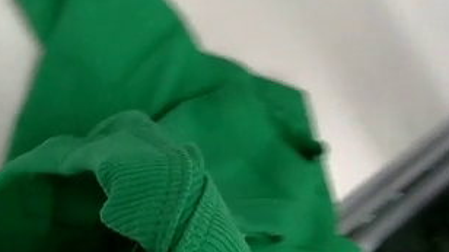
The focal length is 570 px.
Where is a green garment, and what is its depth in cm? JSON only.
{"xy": [222, 158], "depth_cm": 37.5}
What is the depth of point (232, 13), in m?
0.44
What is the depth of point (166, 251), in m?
0.13
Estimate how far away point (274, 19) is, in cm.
45.6
